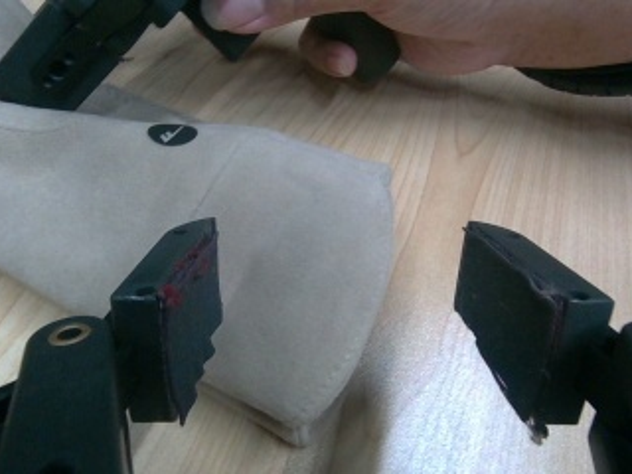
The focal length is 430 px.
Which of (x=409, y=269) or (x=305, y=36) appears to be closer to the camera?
(x=409, y=269)

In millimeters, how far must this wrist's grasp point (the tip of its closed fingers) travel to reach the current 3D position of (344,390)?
34

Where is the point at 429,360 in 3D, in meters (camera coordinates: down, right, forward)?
(0.038, 0.035, 0.132)

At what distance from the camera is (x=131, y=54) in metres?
0.204

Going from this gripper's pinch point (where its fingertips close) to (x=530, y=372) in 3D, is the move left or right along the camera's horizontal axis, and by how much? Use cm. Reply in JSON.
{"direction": "right", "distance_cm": 3.2}

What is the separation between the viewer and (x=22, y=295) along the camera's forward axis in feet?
0.375

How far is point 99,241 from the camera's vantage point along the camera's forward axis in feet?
0.386

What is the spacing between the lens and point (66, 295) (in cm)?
11.0

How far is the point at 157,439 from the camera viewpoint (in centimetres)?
10.8

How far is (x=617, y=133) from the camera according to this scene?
219 millimetres

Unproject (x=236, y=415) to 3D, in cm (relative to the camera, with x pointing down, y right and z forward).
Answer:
(4.3, -2.0, 10.3)

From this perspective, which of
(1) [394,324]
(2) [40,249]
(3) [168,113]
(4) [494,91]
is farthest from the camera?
(4) [494,91]

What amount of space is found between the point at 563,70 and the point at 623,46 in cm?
2.2

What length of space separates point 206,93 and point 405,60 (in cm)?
9.2

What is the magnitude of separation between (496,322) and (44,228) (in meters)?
0.119

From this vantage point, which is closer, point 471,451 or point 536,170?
point 471,451

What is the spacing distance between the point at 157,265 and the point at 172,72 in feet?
0.515

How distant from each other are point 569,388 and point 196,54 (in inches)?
8.23

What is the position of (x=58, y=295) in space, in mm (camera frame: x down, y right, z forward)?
(15, -68, 110)

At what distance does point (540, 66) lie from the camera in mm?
185

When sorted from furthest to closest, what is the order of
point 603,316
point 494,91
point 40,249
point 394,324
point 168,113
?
point 494,91 > point 168,113 > point 394,324 > point 40,249 > point 603,316

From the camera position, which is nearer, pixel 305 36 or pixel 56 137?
pixel 56 137

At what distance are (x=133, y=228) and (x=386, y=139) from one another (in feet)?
0.389

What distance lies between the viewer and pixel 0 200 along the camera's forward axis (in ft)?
0.396

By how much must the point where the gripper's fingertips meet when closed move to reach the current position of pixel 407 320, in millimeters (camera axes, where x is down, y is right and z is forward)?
(20, 24, 26)

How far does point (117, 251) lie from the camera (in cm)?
11.7

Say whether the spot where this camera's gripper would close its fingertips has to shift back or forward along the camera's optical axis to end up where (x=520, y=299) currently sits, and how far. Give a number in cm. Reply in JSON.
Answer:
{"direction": "back", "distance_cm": 3.6}
